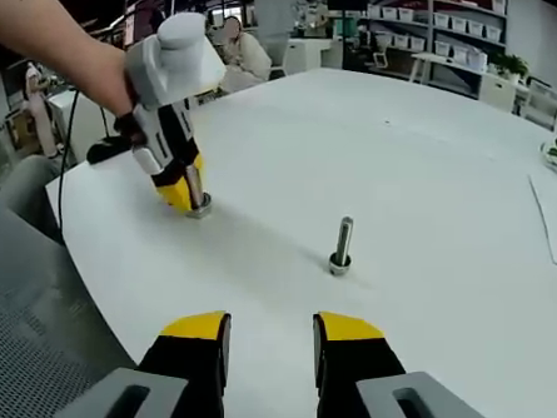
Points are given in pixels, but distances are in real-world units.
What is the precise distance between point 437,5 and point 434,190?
5.40 meters

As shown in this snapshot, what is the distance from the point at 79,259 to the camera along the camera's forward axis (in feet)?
0.82

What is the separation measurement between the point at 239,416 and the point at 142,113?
0.26 metres

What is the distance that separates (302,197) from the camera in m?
0.33

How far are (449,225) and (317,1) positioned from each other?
5488mm

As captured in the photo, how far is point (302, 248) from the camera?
26.1 centimetres

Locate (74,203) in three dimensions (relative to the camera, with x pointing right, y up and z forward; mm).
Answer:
(-341, 6, 347)

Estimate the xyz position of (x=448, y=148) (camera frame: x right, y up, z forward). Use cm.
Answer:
(33.3, 11.3, 42.8)

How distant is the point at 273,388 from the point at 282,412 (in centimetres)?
2.0

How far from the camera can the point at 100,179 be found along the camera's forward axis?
403mm

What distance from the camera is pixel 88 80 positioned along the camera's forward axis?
0.17 metres

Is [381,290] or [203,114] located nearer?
[381,290]

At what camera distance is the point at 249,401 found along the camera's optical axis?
0.15 meters

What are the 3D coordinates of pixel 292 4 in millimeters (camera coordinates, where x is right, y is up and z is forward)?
(364, 4213, 4265)

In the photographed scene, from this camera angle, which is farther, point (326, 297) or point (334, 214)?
point (334, 214)

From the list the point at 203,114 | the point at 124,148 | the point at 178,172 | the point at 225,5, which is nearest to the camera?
the point at 178,172

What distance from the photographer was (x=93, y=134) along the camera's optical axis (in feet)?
5.79

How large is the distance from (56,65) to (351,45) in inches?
185.68

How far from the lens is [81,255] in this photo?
10.09 inches

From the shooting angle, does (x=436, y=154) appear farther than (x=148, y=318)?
Yes

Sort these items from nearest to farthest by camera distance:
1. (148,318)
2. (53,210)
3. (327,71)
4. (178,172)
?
(148,318) < (178,172) < (53,210) < (327,71)

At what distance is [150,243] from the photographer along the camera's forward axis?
273 millimetres

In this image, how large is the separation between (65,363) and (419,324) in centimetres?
30.4
